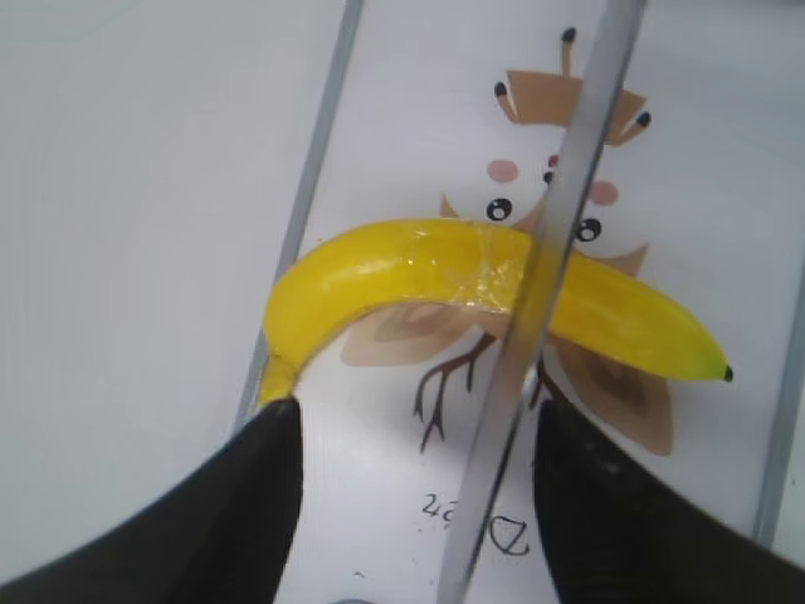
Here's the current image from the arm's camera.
How far in front of the end effector tip, along its axis, is the banana at column 415, row 264 in centimetres? Tell me briefly.
Around 12.4 cm to go.

whats the distance to the blade at column 554, row 214 from the gripper fingers
[centimetres] Tell me briefly.
It measures 16.3 cm.

